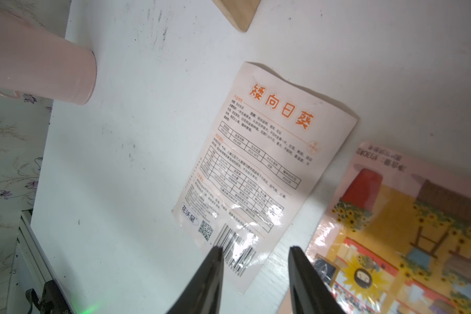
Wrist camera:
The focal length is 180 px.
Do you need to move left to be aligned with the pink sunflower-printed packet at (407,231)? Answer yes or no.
No
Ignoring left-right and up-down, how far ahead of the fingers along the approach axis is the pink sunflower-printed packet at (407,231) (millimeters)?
17 mm
